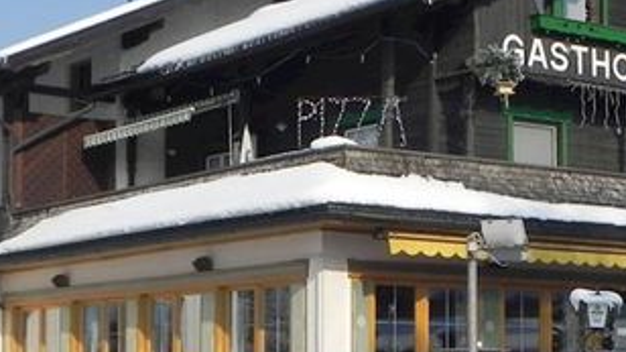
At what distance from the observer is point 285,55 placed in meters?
30.0

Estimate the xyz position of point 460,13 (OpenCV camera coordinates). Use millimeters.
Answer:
(2388, -2637, 27340)

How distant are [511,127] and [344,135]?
2962 mm

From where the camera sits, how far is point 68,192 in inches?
1281

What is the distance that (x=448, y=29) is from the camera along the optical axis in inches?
1084

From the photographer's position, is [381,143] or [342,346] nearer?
[342,346]

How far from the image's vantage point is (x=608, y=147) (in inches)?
1165

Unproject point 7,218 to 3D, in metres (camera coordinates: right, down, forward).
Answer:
(-5.43, 0.76, 30.43)

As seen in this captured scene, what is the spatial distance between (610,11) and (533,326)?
7.44 meters

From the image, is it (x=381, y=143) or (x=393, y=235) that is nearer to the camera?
(x=393, y=235)

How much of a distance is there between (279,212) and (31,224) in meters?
9.29

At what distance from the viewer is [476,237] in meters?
17.8

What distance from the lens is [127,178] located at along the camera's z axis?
3321 cm

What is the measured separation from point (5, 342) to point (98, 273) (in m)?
3.98

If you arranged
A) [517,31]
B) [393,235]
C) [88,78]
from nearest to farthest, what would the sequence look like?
[393,235], [517,31], [88,78]

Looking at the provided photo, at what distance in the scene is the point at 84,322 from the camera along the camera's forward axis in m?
28.1

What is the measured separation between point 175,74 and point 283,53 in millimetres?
2125

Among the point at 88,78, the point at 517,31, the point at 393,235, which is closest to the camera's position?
the point at 393,235

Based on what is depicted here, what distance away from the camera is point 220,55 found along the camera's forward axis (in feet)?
97.1

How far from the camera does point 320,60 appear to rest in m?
30.0

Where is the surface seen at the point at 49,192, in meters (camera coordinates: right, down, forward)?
(-4.95, 0.31, 32.17)

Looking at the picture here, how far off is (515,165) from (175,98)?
951 centimetres

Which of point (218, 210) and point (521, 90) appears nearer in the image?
point (218, 210)
